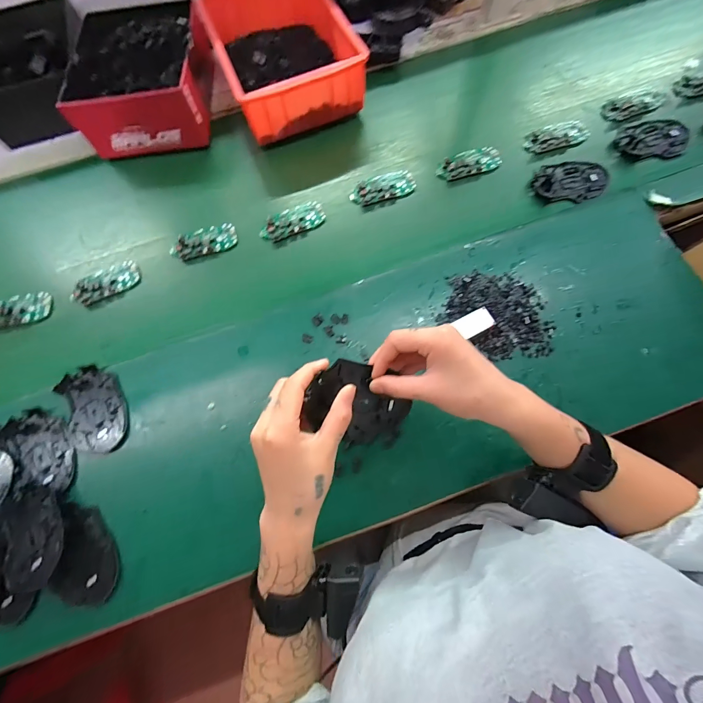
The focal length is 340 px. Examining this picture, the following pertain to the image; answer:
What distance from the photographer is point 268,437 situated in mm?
267

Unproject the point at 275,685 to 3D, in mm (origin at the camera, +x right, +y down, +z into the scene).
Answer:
(-66, 290, 296)

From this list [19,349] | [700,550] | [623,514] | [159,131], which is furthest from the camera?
[159,131]

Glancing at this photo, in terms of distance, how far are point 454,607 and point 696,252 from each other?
1.904 ft

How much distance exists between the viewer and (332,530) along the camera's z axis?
1.274 ft

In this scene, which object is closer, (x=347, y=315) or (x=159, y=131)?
(x=347, y=315)

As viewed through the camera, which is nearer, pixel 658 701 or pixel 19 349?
pixel 658 701

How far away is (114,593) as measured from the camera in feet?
1.25

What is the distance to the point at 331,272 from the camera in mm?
509

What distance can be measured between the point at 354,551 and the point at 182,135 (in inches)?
27.70

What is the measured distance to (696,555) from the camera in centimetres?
25.5

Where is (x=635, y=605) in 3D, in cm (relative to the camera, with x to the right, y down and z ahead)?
(16.2, 14.4, 19.4)

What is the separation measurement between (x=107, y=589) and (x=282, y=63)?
828mm

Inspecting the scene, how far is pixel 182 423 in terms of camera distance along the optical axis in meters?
0.43

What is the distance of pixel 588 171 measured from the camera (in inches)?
20.82

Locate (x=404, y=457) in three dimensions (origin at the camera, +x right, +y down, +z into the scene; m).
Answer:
(0.064, 0.128, 0.411)

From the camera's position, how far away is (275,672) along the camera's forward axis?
0.30 m

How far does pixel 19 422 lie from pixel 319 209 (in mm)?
494

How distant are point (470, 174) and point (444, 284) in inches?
7.95

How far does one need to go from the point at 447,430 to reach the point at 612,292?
301mm

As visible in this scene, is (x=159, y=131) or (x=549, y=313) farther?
(x=159, y=131)

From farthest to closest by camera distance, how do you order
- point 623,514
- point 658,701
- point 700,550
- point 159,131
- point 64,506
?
point 159,131 > point 64,506 > point 623,514 > point 700,550 > point 658,701

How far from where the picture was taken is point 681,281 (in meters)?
0.46
